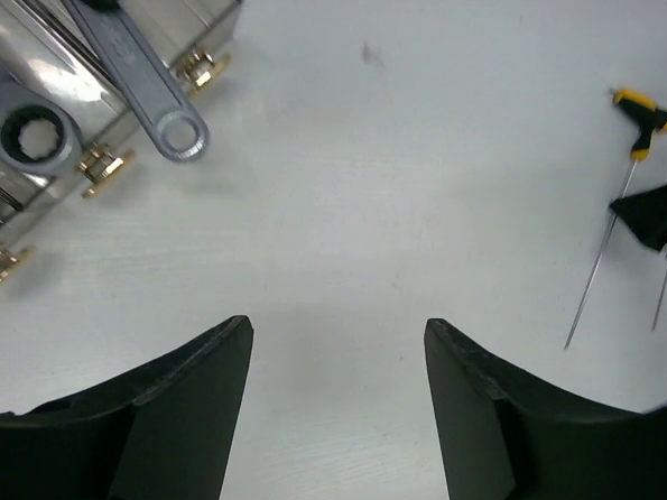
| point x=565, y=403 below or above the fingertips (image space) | below |
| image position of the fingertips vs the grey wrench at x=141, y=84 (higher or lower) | lower |
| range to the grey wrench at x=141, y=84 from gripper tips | 16.0 centimetres |
